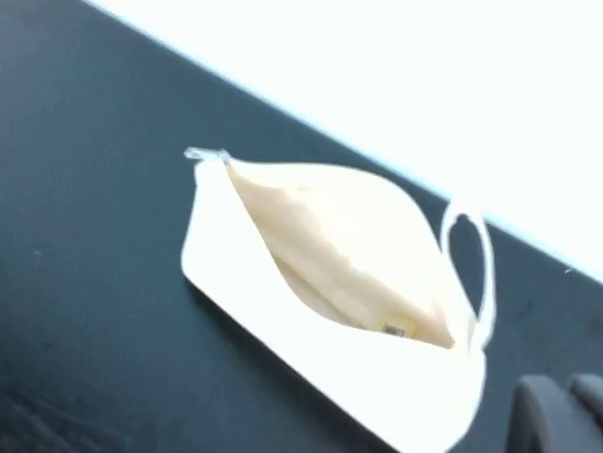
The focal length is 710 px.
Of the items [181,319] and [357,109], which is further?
[357,109]

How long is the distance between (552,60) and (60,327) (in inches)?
13.58

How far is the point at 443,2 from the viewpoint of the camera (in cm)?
46.0

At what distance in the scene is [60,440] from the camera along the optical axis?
405 mm

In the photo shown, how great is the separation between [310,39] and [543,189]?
0.649 ft

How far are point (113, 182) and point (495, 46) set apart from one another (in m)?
0.276

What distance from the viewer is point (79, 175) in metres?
0.516

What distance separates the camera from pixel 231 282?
43.6 centimetres

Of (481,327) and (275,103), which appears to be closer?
(481,327)

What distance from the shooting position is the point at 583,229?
50.9 centimetres

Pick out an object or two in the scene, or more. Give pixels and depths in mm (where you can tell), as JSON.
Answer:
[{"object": "eraser", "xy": [397, 327]}, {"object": "pencil case", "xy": [352, 341], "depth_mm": 364}]

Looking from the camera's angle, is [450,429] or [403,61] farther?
[403,61]

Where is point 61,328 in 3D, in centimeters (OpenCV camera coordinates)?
(-15.1, 6.4, 44.5)

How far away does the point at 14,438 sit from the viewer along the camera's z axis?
15.87 inches

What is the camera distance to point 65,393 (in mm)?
421

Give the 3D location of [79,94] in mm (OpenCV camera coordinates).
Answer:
(-174, -103, 559)

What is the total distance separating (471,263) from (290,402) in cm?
17.0

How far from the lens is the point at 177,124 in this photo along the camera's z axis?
0.552m
